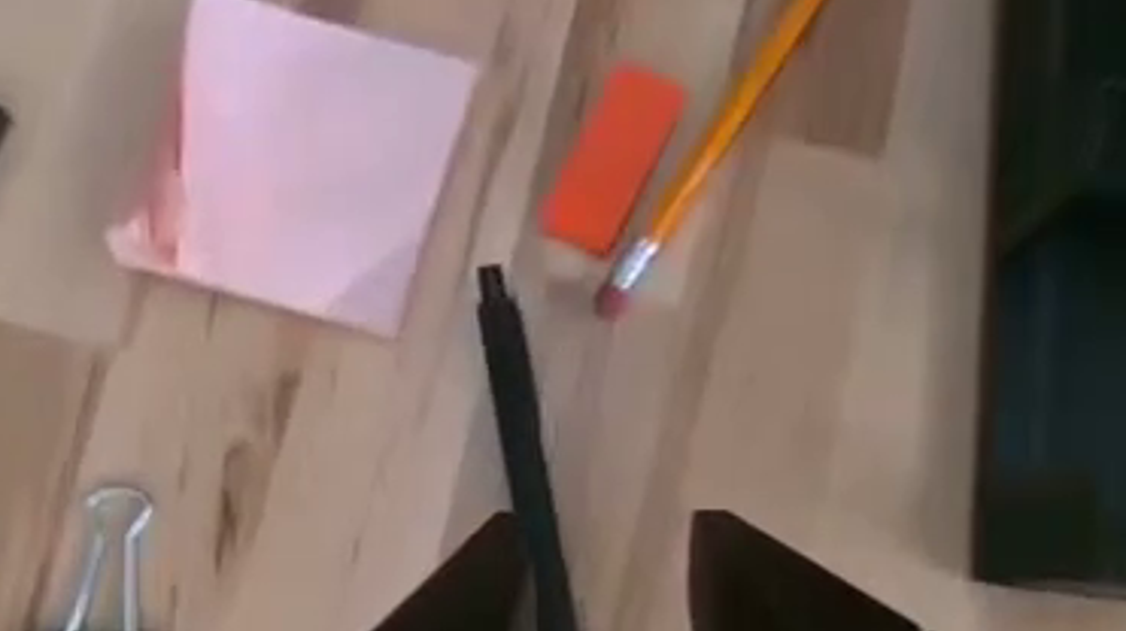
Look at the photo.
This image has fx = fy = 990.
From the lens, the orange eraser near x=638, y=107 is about 25 centimetres away.
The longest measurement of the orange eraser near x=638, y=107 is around 5 centimetres.
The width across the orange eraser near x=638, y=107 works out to 2 centimetres.
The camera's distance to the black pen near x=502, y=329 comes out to 24 centimetres.
